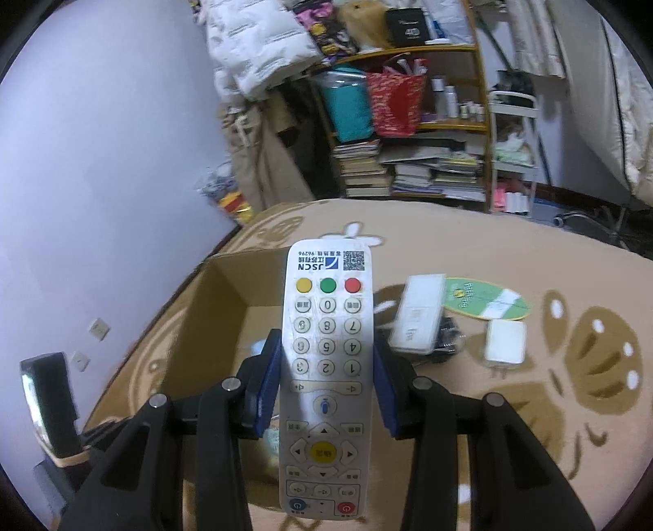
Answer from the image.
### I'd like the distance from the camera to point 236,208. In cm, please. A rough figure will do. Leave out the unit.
116

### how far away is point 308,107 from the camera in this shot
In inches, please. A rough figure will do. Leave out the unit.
41

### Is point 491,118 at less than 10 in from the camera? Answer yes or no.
no

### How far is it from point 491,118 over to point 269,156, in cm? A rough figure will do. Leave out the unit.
94

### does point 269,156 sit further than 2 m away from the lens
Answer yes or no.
no

